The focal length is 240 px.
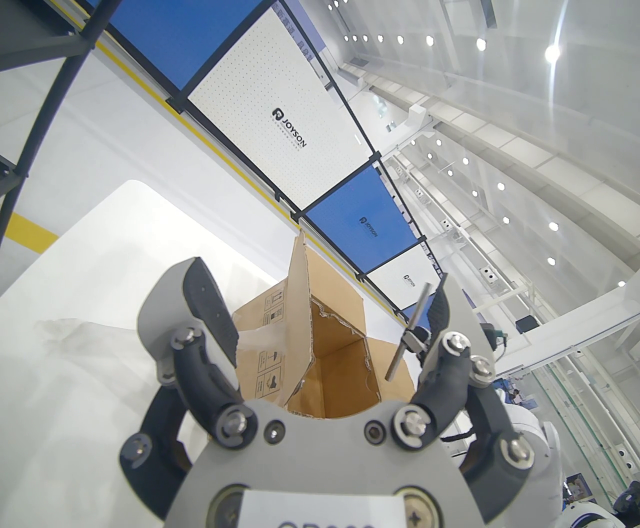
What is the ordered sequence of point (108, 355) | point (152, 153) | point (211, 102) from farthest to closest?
1. point (211, 102)
2. point (152, 153)
3. point (108, 355)

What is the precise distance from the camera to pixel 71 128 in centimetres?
104.6

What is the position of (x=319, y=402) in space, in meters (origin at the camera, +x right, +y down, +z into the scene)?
(-0.014, 0.347, 0.589)

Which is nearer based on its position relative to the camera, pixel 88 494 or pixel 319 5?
pixel 88 494

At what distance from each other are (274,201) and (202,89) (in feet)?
3.714

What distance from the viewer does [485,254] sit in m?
6.378

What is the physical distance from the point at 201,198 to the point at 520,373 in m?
6.365

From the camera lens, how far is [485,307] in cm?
557.3

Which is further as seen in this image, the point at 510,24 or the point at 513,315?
the point at 513,315

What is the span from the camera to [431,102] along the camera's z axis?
672.1 cm

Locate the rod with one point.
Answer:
(417, 311)

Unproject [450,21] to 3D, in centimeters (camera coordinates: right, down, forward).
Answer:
(276.1, -538.9, 481.4)

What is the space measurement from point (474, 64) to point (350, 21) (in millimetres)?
4167

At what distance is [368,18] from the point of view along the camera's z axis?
21.058ft

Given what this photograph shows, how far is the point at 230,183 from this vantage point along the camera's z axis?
80.06 inches

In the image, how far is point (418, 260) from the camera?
340.2 centimetres

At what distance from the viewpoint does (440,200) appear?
7188 millimetres

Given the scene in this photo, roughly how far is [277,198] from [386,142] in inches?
224.79
